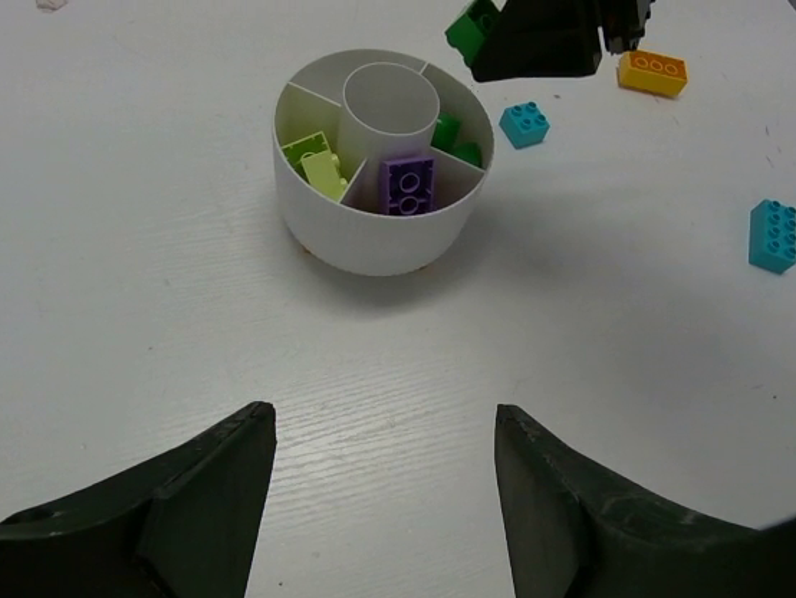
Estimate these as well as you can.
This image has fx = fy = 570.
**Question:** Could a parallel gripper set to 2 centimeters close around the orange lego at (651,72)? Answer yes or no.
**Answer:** No.

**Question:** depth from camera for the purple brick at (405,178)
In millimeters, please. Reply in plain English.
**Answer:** Along the camera's viewing axis, the purple brick at (405,178) is 360 millimeters out.

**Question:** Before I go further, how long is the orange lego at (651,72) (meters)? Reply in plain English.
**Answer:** The length of the orange lego at (651,72) is about 0.069 meters.

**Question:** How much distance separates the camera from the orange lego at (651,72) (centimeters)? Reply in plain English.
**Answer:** The orange lego at (651,72) lies at roughly 55.9 centimeters from the camera.

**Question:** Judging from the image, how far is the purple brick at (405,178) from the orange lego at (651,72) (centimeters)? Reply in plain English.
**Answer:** Straight-line distance, the purple brick at (405,178) to the orange lego at (651,72): 36.0 centimeters.

